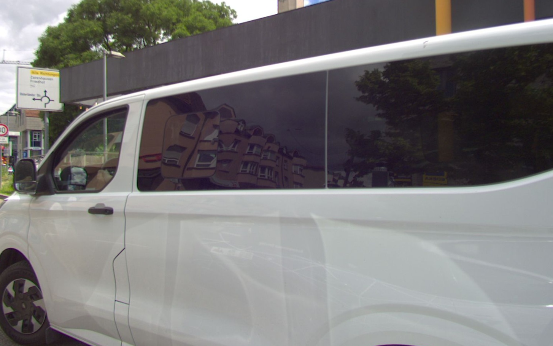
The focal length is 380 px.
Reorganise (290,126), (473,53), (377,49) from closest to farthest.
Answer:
(473,53), (377,49), (290,126)

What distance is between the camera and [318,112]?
1.69 m

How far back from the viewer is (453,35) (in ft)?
4.77

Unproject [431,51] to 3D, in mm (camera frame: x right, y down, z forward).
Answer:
(589, -451, 1476)

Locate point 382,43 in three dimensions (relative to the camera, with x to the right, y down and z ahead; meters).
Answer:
(0.42, -0.50, 1.51)

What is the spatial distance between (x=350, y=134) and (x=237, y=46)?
69cm

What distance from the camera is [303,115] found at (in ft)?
5.70

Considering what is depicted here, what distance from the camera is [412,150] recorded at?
1.49 m

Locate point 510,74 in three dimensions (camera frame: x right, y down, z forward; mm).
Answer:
(797, -329, 1346)

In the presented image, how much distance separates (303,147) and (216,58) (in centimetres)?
73

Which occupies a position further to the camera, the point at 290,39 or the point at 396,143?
the point at 290,39

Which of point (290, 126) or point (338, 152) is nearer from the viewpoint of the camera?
point (338, 152)

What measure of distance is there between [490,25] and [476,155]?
43 cm

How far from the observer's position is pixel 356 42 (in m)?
1.50

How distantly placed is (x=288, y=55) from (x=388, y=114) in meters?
0.47

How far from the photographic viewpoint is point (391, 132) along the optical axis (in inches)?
58.5

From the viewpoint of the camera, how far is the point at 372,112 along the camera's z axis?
60.9 inches

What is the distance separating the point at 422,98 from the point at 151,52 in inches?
60.8

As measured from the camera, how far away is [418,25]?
1366 mm

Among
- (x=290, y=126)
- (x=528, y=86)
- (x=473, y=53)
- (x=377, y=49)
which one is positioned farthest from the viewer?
(x=290, y=126)

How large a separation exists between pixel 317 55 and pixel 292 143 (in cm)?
40

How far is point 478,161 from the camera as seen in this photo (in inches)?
54.6

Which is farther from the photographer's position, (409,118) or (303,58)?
(303,58)
